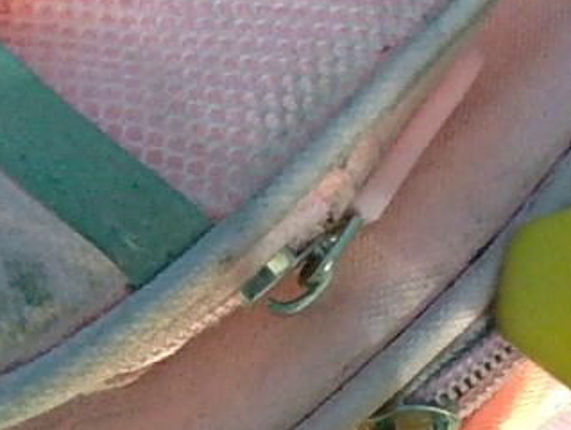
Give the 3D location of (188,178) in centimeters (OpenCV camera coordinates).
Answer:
(-1.1, -0.4, 8.3)

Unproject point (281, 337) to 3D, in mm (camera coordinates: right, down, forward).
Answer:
(0, 16, 92)

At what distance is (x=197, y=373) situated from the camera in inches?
3.67

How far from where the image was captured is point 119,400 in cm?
9.4

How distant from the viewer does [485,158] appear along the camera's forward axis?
9.1 centimetres

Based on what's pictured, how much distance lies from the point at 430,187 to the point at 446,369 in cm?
2.5

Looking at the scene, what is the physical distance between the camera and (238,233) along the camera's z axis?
81 mm

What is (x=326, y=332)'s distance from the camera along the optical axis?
0.091 meters

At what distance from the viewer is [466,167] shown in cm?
9.1

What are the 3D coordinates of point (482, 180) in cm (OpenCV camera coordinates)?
(2.6, -0.5, 9.1)

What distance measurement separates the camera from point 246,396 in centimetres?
9.2

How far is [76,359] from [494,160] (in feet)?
0.188

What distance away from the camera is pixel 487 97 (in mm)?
92

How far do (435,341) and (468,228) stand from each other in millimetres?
16

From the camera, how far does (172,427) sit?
0.093 meters
